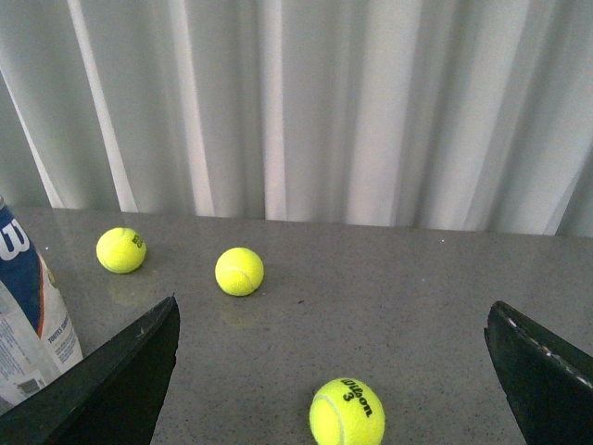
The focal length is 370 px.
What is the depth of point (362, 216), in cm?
71.5
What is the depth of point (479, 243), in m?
0.664
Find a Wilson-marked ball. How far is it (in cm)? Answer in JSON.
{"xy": [346, 411], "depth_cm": 31.0}
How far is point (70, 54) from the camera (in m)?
0.598
